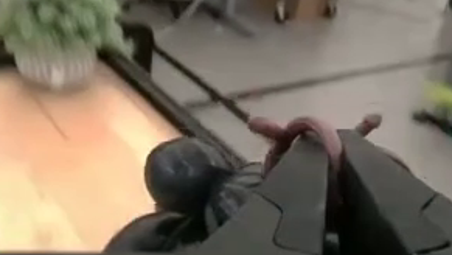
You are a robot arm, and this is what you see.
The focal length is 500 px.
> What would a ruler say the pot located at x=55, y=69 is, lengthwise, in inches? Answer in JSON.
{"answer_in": 3.3}
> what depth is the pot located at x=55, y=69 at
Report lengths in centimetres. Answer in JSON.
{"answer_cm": 58.0}
